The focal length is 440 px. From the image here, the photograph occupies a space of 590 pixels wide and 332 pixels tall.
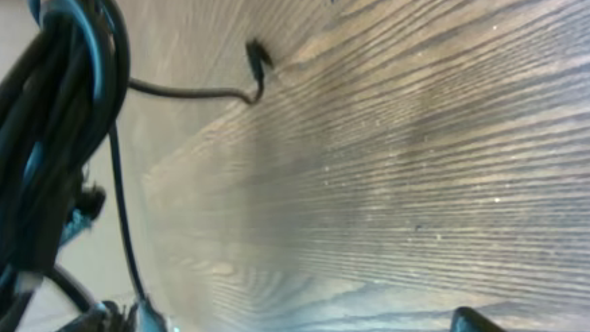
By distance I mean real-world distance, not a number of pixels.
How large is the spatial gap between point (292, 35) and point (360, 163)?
0.104 meters

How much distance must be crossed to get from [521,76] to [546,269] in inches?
3.09

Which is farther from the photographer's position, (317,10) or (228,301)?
(228,301)

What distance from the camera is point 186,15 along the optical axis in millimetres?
476

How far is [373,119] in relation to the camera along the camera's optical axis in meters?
0.249

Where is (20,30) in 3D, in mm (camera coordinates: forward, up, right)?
(866, 270, -546)

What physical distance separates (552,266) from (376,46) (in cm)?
13.5

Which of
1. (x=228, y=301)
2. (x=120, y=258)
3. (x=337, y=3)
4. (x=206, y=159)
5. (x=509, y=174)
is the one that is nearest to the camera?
(x=509, y=174)

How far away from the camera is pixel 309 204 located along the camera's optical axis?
330 millimetres

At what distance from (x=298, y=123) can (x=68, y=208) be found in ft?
0.611

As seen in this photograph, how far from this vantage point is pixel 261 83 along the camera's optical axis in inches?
13.89

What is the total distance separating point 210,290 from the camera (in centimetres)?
61.9

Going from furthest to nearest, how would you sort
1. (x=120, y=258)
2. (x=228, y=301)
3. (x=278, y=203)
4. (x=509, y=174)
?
(x=120, y=258), (x=228, y=301), (x=278, y=203), (x=509, y=174)

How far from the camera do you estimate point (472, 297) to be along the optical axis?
0.212m

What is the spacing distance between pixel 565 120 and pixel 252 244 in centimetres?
33.3

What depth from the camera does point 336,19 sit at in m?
0.260

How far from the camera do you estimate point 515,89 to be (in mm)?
173

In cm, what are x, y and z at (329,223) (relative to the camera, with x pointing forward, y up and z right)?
(31.1, -4.1, 2.5)

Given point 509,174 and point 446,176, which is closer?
point 509,174

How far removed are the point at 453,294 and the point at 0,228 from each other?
0.201 m

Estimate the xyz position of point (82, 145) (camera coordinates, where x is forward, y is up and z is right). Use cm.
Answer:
(15.9, 0.8, -7.8)

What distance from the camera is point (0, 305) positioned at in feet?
0.523
